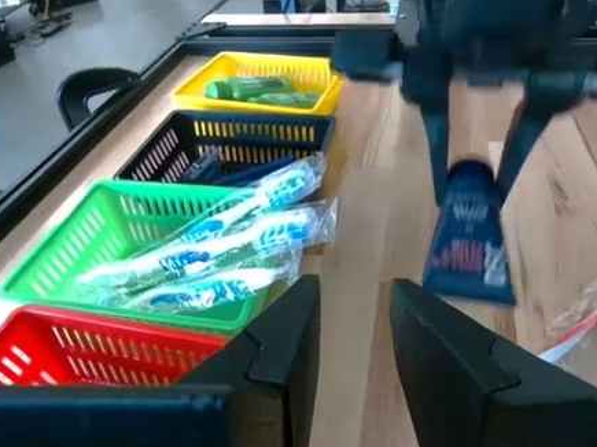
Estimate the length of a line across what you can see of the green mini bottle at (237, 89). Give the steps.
Actual span ≈ 9.0 cm
Edge pixels: (206, 89), (293, 89)
Apparent span = 293 − 206 = 87 px
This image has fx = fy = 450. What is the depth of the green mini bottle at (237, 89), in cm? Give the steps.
Distance = focal length × actual span ÷ apparent span = 450 × 9.0 ÷ 87 = 46.6 cm
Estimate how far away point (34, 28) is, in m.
3.456
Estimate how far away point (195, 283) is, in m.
0.245
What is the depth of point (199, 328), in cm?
22.5
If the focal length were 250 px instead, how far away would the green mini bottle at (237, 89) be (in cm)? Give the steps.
Distance = focal length × actual span ÷ apparent span = 250 × 9.0 ÷ 87 = 25.9 cm
